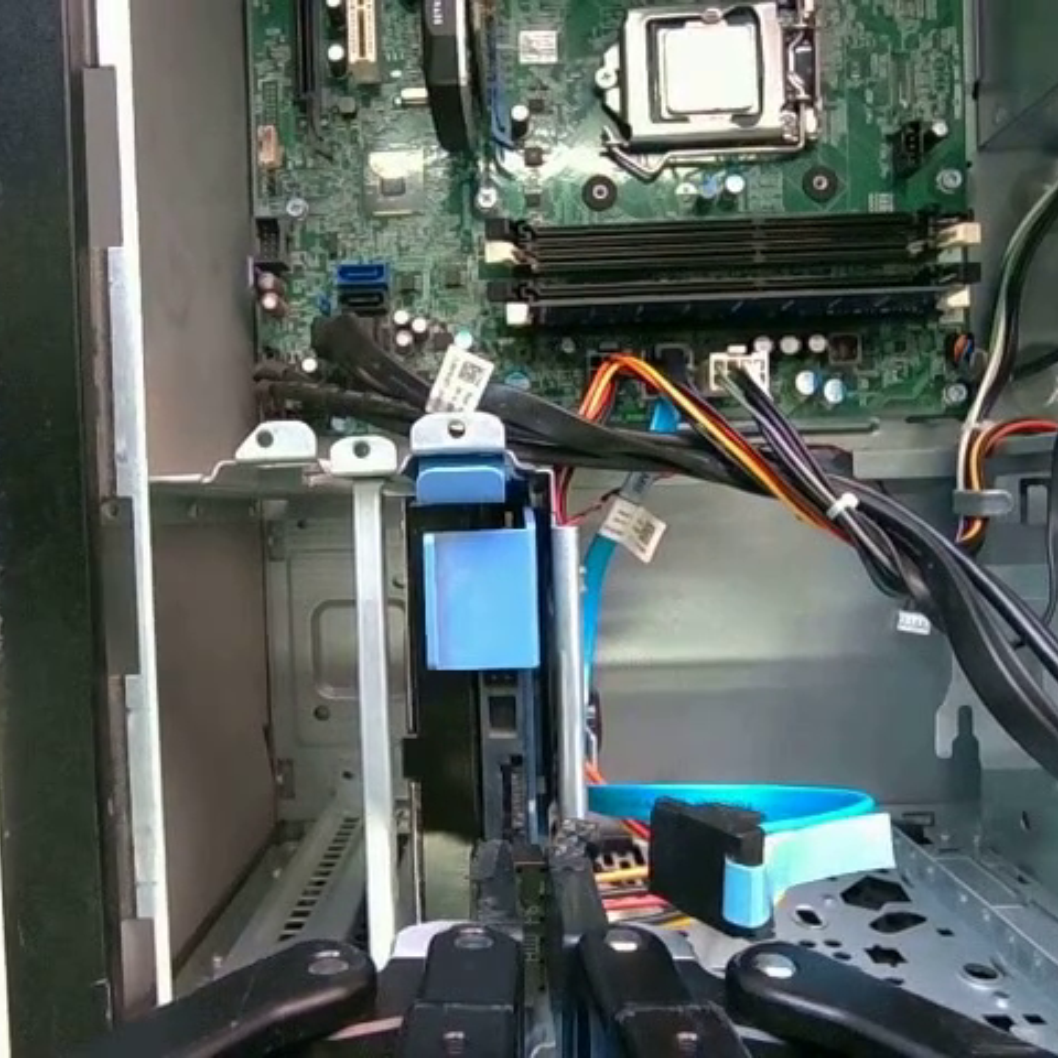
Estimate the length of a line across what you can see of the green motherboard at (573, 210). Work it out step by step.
Physical size ~ 24.4 cm
Edge pixels: (254, 210), (968, 210)
Size in pixels = 968 - 254 = 714 px
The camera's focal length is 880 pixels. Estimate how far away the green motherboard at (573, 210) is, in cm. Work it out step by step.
Distance from the camera = focal length * physical size / size in pixels = 880 * 24.4 / 714 = 30.1 cm
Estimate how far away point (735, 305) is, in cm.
27.2
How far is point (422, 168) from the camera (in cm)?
30.0
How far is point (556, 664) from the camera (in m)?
0.173
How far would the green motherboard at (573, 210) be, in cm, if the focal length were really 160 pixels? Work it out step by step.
Distance from the camera = focal length * physical size / size in pixels = 160 * 24.4 / 714 = 5.5 cm
